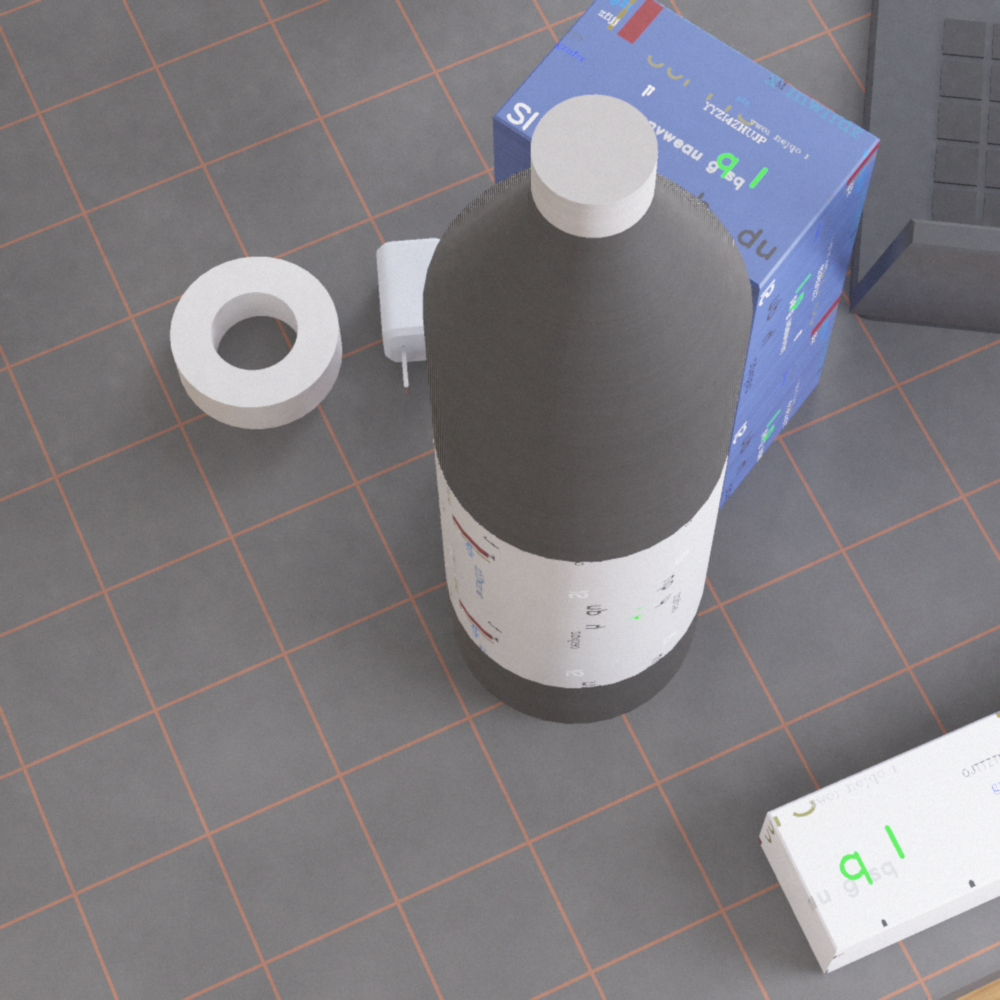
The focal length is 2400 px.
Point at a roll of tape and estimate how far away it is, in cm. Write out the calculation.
Pixel: (240, 301)
Opposite edges: (233, 260), (280, 424)
Apparent size = √((280 - 233)² + (424 - 260)²) = 171 px
Actual size ≈ 6.4 cm
Distance = focal length × actual size / apparent size = 2400 × 6.4 / 171 = 89.8 cm
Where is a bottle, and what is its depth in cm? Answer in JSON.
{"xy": [582, 415], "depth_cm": 61.5}
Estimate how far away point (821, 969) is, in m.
0.80
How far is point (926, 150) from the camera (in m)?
0.91
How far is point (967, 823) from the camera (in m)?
0.79
